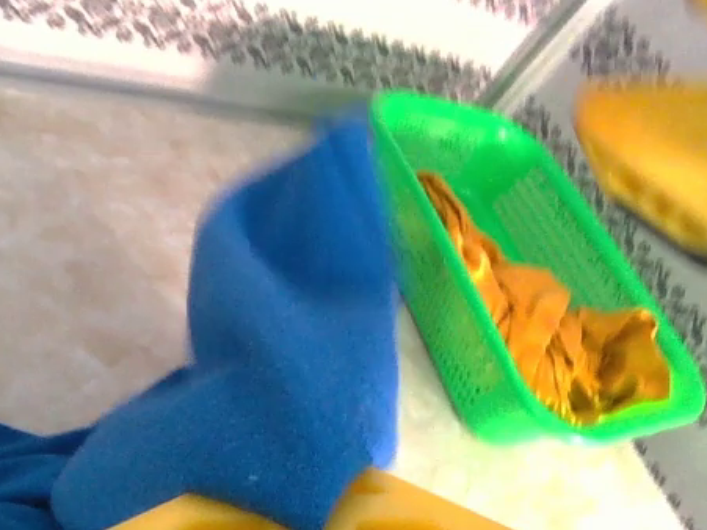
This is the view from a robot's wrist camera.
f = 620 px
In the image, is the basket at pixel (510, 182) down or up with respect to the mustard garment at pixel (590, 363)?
Up
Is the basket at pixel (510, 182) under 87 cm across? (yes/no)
Yes
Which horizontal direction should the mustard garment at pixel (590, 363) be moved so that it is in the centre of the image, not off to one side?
Left
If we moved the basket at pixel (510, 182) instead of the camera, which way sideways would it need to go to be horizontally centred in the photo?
Left
